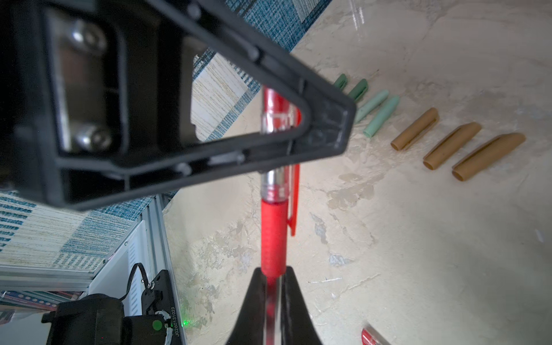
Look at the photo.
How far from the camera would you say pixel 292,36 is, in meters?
I'd estimate 0.515 m.
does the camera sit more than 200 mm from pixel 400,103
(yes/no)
yes
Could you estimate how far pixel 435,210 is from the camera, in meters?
Estimated at 0.193 m.
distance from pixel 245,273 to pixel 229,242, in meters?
It comes to 0.058 m.
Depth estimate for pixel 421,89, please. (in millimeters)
Roughly 252 mm.
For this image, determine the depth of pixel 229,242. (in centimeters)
Roughly 32.4 cm.
